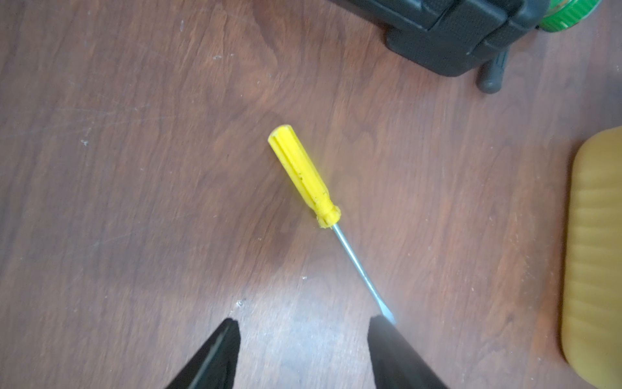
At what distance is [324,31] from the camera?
0.525 feet

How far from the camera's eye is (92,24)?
0.424ft

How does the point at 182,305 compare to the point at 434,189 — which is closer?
the point at 182,305

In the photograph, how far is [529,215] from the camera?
20.4 centimetres

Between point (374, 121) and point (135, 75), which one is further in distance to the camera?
point (374, 121)

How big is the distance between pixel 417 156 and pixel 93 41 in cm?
22.9

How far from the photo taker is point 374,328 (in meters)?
0.089

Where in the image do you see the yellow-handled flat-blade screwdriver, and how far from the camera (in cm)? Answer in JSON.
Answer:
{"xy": [316, 199], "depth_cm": 14.4}

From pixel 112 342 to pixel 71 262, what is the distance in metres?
0.051

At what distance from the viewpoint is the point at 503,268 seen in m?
0.197

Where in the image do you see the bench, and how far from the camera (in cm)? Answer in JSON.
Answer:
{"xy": [134, 168], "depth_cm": 13.3}

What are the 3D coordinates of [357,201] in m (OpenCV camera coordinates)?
(0.038, 0.002, 0.166)

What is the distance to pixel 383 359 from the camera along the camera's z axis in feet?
0.257

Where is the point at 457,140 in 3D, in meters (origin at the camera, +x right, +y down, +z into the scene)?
(0.129, -0.047, 0.186)

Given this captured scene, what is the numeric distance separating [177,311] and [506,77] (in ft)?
1.050

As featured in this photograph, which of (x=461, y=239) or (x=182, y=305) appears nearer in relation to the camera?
(x=182, y=305)

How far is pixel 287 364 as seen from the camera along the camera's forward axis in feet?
0.506

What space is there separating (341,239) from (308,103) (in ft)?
0.312

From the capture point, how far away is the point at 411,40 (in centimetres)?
15.1
